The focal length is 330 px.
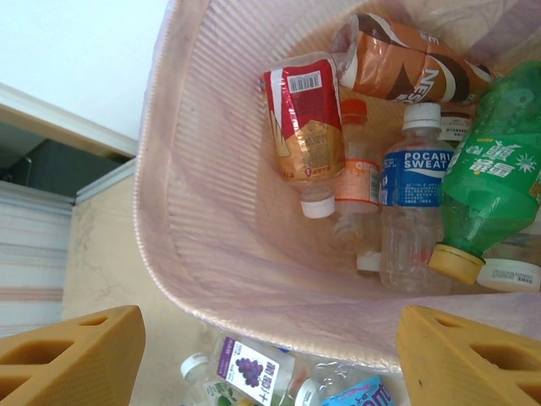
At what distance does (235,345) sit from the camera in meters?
0.44

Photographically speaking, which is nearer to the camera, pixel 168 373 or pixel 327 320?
pixel 327 320

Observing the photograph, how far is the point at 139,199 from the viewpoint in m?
0.19

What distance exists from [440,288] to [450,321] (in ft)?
0.69

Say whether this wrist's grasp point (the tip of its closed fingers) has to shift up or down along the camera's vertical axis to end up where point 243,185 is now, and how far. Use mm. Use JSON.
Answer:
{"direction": "up", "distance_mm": 45}

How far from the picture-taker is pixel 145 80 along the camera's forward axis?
64.5cm

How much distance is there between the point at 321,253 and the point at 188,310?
18.0 cm

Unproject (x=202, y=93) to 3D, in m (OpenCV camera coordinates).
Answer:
(-0.048, -0.078, 0.241)

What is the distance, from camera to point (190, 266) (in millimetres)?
179

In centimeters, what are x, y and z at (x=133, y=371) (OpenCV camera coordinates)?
(-3.6, 4.6, 8.9)

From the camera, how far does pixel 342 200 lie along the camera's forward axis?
12.01 inches

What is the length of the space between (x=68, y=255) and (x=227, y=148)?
802mm

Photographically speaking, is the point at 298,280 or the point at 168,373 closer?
the point at 298,280

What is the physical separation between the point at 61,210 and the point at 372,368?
3.389 ft

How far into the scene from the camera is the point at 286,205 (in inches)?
11.49

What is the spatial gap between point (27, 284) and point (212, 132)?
33.57 inches

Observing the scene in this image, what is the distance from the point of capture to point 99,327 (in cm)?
7.6

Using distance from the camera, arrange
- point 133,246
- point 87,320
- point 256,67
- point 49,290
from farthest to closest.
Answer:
point 49,290 → point 133,246 → point 256,67 → point 87,320

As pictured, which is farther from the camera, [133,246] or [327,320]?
[133,246]

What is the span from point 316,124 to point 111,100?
1.926 ft

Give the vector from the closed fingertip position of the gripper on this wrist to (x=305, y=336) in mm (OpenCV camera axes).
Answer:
(13, 16, 29)

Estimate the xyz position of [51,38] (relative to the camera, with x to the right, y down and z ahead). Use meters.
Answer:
(-0.351, -0.263, 0.536)

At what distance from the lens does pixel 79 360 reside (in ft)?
0.21

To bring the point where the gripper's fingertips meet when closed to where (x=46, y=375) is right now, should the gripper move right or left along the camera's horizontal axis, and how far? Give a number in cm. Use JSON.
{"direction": "left", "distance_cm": 4.0}

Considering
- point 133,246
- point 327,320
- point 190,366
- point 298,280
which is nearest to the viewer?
point 327,320

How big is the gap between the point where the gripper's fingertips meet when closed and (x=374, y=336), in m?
0.05

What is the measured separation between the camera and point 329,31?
0.917 ft
